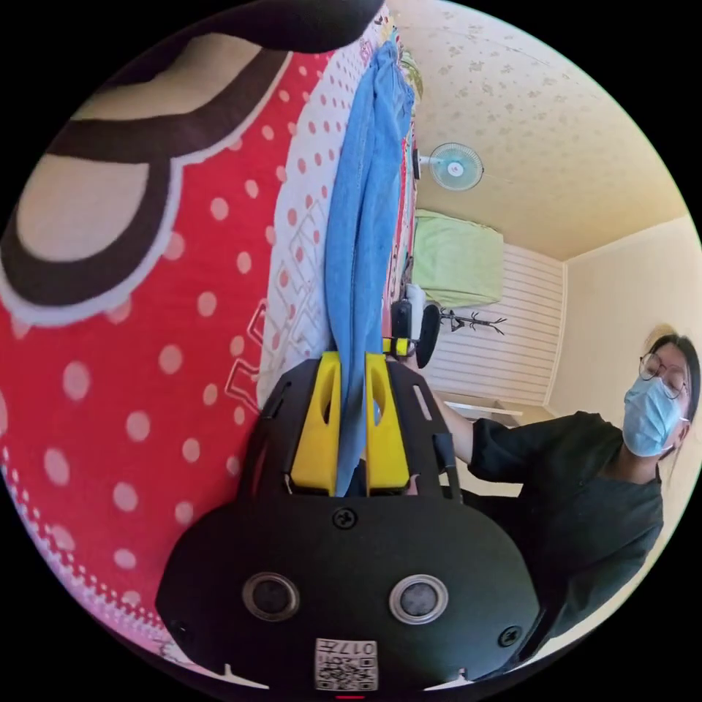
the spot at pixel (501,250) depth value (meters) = 1.8
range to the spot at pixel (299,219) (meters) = 0.1
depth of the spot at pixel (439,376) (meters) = 2.5
